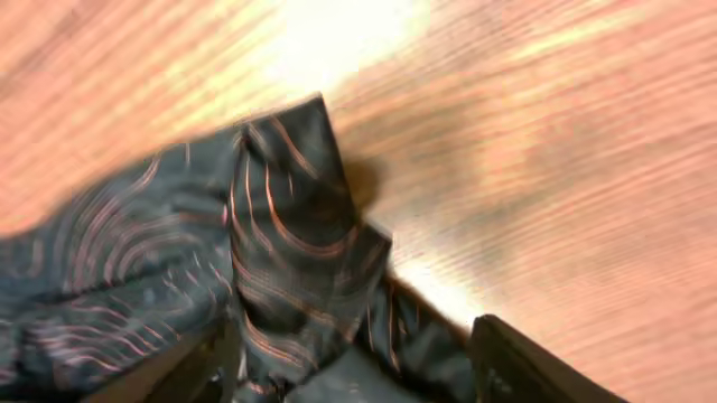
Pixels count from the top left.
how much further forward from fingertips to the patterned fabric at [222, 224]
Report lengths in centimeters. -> The patterned fabric at [222, 224]: 10.0 centimeters.
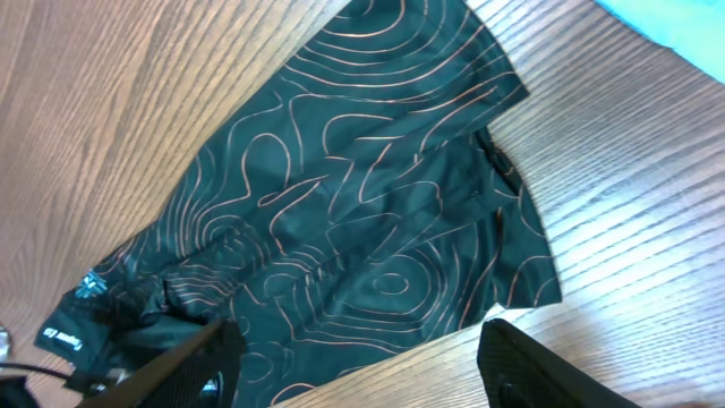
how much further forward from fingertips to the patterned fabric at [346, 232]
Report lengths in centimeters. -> The patterned fabric at [346, 232]: 18.4 centimeters.
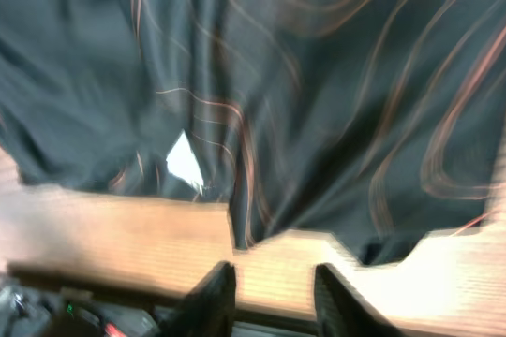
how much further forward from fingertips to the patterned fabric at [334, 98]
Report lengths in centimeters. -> The patterned fabric at [334, 98]: 8.0 centimeters.
